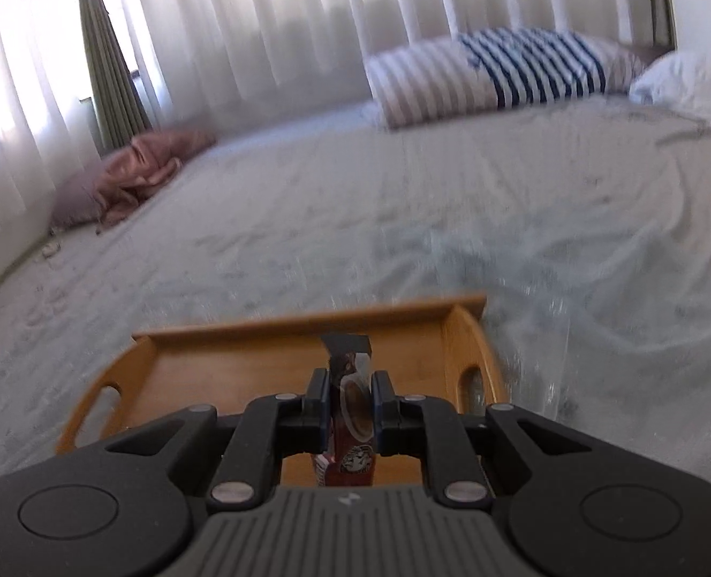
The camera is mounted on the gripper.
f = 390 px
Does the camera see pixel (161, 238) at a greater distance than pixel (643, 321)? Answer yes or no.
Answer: Yes
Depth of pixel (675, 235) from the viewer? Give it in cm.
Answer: Approximately 35.8 centimeters
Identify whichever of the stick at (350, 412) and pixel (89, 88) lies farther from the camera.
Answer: Pixel (89, 88)
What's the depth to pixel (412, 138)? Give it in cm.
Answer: Approximately 87.3 centimeters
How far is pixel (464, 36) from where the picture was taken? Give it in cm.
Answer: Approximately 107.8 centimeters
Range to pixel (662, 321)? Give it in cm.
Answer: Approximately 26.7 centimeters
